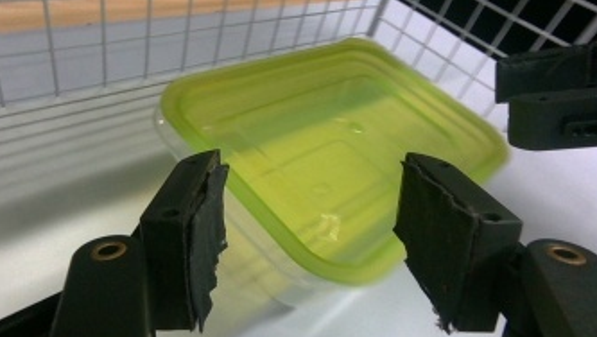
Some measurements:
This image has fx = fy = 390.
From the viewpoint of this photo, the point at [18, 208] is 5.9 in away.
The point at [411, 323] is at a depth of 7.5 in.
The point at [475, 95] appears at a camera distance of 15.1 in.
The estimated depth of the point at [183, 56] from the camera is 9.5 in.
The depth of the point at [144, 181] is 7.1 in.
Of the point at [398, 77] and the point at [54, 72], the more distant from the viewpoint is the point at [398, 77].
